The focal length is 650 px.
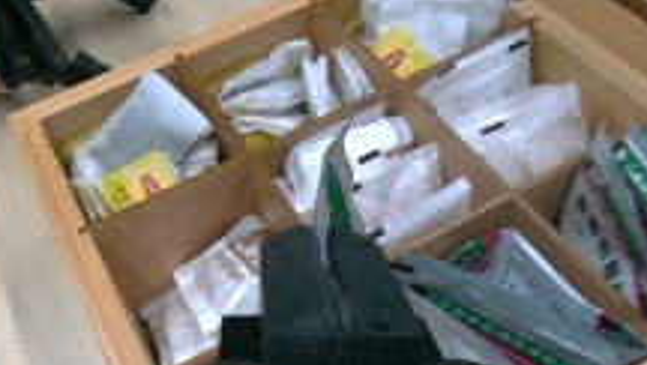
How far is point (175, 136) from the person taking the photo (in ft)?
0.881

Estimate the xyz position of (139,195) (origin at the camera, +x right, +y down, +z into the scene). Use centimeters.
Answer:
(-7.7, 0.6, 26.5)

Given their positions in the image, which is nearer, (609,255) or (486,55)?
(609,255)

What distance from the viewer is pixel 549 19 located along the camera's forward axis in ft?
0.970

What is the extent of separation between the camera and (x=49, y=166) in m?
0.253

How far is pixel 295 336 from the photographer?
7.6cm

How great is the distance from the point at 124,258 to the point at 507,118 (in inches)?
6.44

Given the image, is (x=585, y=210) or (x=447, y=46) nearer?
(x=585, y=210)

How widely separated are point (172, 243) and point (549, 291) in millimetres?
144

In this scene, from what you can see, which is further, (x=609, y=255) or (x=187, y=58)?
(x=187, y=58)

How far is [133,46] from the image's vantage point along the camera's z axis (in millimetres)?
417

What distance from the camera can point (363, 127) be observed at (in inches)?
10.80

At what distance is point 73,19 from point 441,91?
0.278 meters

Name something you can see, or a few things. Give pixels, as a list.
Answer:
- tea bag (333, 186)

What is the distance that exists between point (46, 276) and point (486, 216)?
20.8 centimetres

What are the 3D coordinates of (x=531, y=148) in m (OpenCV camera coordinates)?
(0.083, -0.013, 0.276)

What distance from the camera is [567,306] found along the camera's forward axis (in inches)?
8.32

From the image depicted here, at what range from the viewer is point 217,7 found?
0.438m
